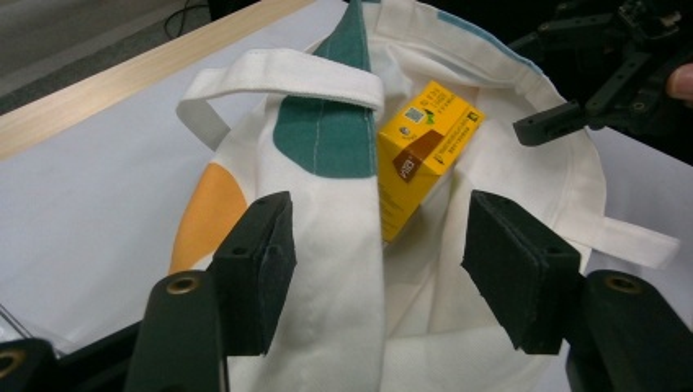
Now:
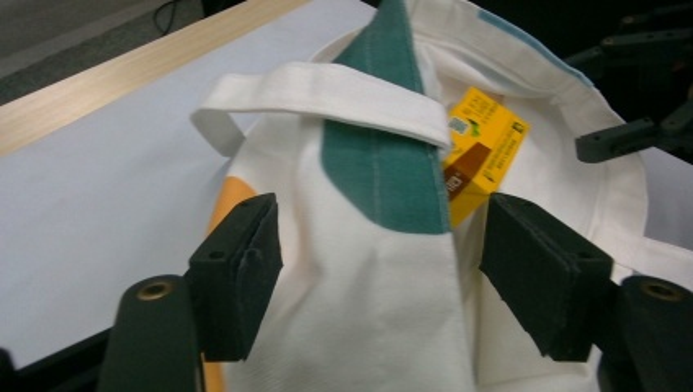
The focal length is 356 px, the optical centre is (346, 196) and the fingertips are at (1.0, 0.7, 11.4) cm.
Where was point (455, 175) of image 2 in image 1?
[408, 159]
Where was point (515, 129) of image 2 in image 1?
[469, 118]
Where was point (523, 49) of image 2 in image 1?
[480, 44]
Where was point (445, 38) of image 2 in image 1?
[411, 39]
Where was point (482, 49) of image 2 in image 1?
[445, 47]
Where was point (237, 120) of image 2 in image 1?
[218, 111]
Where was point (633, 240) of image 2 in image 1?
[593, 220]
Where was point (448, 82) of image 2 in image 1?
[420, 78]
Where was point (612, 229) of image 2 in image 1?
[575, 210]
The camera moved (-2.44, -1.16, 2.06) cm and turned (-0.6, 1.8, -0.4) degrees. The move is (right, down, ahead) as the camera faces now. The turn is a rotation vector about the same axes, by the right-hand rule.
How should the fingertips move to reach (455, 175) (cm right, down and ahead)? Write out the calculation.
Match in image 1: (408, 159)
Lens distortion: small
With the camera's turn undone = (408, 159) rotated by (0.6, -1.8, 0.4) degrees = (397, 156)
Disparity in x = 397 − 455 = -58 px
Pixels from centre = 397 − 346 = 51 px
Depth = (focal length × move right − pixels from centre × move ahead) ÷ disparity = (356 × (-2.44) − 51 × 2.06) ÷ (-58) = (-868.64 − 105.06) ÷ (-58) = -973.7 ÷ (-58) = 16.8 cm
Right of the camera = (x − centre x) × depth ÷ focal length = (455 − 346) × 16.8 ÷ 356 = 5.1 cm
Down from the camera = (y − centre y) × depth ÷ focal length = (175 − 196) × 16.8 ÷ 356 = -1.0 cm
From the fingertips = (right, down, depth) − fingertips = (5.1, -1.0, 16.8) − (1.0, 0.7, 11.4) = (4.1, -1.7, 5.4) cm
Between the fingers? no
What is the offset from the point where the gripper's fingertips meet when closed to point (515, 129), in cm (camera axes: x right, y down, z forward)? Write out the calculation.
Match in image 1: (469, 118)
Lens distortion: small
With the camera's turn undone = (469, 118) rotated by (0.6, -1.8, 0.4) degrees = (457, 116)
Disparity in x = 457 − 515 = -58 px
Pixels from centre = 457 − 346 = 111 px
Depth = (focal length × move right − pixels from centre × move ahead) ÷ disparity = (356 × (-2.44) − 111 × 2.06) ÷ (-58) = (-868.64 − 228.66) ÷ (-58) = -1097.3 ÷ (-58) = 18.9 cm
Right of the camera = (x − centre x) × depth ÷ focal length = (515 − 346) × 18.9 ÷ 356 = 9.0 cm
Down from the camera = (y − centre y) × depth ÷ focal length = (129 − 196) × 18.9 ÷ 356 = -3.6 cm
From the fingertips = (right, down, depth) − fingertips = (9.0, -3.6, 18.9) − (1.0, 0.7, 11.4) = (8.0, -4.3, 7.5) cm
Between the fingers? no
